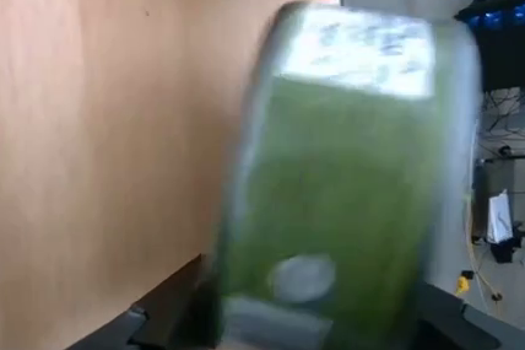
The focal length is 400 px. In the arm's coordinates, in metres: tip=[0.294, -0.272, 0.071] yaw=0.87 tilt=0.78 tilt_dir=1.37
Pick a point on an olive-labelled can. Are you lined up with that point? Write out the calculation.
Olive-labelled can: pixel (364, 91)
Going straight down, the gripper lands at: (211, 262)
Offset right in the image ≈ -0.017 m, after correcting for the viewing angle (in raw pixels, the point is right of the landing spot)
Offset up in the image ≈ 0.039 m
Image right, in the arm's axes = (cos(yaw), sin(yaw)) = (cos(0.87), sin(0.87)) = (0.645, 0.764)
Image up, in the arm's axes = (-sin(yaw), cos(yaw)) = (-0.764, 0.645)
Move = offset right × image right + offset up × image up = -0.017 × (0.645, 0.764) + 0.039 × (-0.764, 0.645) = (-0.041, 0.012) m
New position = tip + move = (0.294, -0.272) + (-0.041, 0.012) = (0.253, -0.260) m
Length of the move = √((-0.041)² + 0.012²) = 0.043 m
Lined up (within 0.02 m)? 0.043 ≥ 0.02, so no
